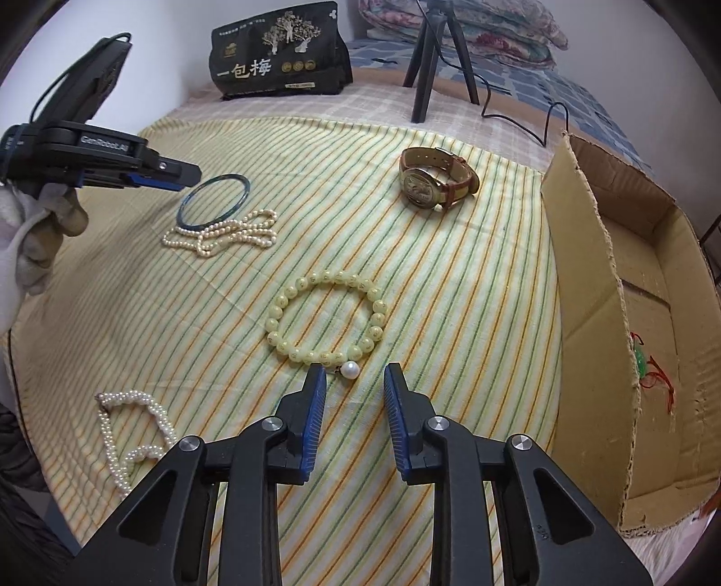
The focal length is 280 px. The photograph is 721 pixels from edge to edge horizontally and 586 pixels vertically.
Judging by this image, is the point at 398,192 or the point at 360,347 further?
the point at 398,192

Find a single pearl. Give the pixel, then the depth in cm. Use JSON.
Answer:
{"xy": [348, 371], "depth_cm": 12.9}

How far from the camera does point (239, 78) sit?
1.017 ft

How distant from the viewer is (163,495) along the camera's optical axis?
4.5 cm

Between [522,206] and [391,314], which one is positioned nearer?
[391,314]

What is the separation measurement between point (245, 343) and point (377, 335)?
7.1 centimetres

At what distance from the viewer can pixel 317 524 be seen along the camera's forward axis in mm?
97

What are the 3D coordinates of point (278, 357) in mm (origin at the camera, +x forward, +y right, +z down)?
(138, -40, 30)

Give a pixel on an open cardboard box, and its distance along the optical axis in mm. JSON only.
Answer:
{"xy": [586, 280], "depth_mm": 107}

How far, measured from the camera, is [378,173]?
0.20m

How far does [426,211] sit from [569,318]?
118 mm

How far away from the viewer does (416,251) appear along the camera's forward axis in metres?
0.17

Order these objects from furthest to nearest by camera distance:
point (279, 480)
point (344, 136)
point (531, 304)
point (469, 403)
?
point (344, 136) > point (531, 304) > point (469, 403) > point (279, 480)

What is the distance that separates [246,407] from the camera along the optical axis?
125mm

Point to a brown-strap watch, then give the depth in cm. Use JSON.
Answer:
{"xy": [435, 185], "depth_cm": 17.1}

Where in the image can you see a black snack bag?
(280, 54)

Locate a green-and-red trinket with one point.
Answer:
[642,361]

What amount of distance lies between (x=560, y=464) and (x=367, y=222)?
7.19 inches

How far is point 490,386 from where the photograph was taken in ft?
0.40

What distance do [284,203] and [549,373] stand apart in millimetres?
207

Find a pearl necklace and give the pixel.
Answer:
[225, 232]

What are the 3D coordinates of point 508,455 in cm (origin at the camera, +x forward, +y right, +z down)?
(6.2, 4.4, 4.5)

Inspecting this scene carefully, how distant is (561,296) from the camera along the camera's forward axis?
13.8 cm
